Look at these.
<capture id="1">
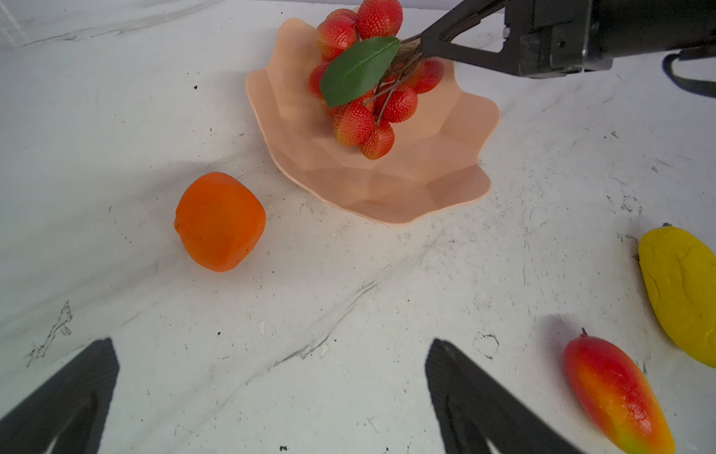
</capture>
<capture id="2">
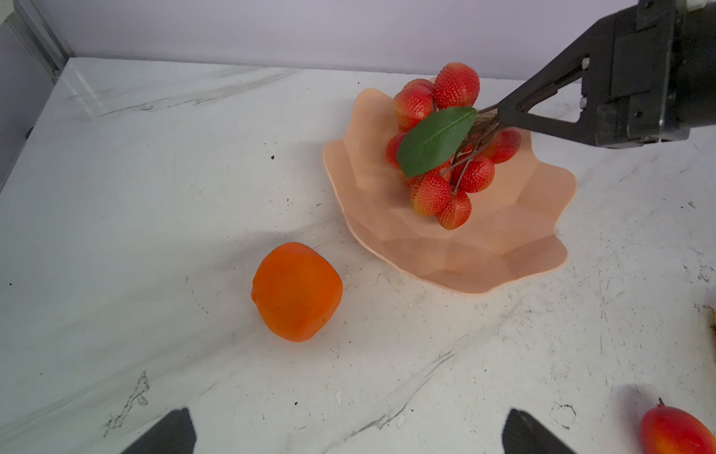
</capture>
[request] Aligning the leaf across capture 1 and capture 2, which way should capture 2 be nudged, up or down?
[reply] up
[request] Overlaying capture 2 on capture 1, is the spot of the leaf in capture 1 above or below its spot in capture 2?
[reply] above
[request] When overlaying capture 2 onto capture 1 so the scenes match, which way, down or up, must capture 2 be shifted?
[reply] up
